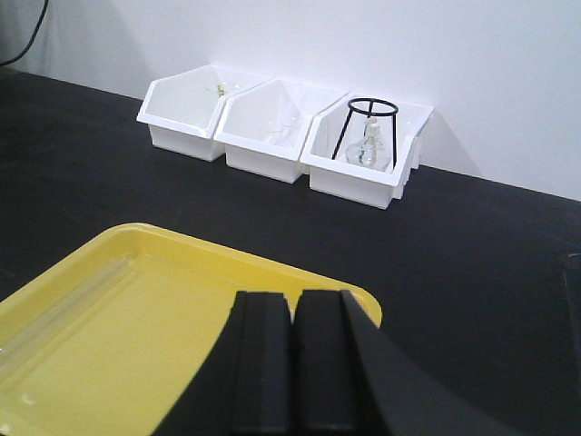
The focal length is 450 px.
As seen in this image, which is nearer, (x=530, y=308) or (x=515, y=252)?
(x=530, y=308)

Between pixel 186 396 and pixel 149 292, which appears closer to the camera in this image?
pixel 186 396

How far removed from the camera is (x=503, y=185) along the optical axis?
0.800m

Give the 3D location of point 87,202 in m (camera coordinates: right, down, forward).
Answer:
(-0.292, -0.001, 0.653)

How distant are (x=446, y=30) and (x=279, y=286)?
1.737ft

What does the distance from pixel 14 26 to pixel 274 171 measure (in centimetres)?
88.1

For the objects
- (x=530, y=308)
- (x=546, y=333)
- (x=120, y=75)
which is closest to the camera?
(x=546, y=333)

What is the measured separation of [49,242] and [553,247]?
670 mm

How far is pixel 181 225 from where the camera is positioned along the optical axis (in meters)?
0.614

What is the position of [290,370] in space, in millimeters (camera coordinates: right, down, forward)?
(0, 32, 86)

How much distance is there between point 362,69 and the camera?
832 mm

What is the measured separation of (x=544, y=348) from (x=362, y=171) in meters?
0.318

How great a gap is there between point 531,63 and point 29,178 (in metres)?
0.807

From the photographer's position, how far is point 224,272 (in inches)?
20.15

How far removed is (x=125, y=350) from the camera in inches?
16.53

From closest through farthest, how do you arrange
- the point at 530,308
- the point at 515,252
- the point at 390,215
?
the point at 530,308 → the point at 515,252 → the point at 390,215

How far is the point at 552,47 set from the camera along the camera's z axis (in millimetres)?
698

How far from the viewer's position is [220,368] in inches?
3.37

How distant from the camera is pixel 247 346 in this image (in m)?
0.091

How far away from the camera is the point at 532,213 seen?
720 millimetres

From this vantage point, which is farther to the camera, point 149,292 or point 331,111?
point 331,111

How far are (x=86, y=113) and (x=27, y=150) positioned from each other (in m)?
0.205

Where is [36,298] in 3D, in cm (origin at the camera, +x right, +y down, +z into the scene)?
(-24.6, 9.3, 44.0)
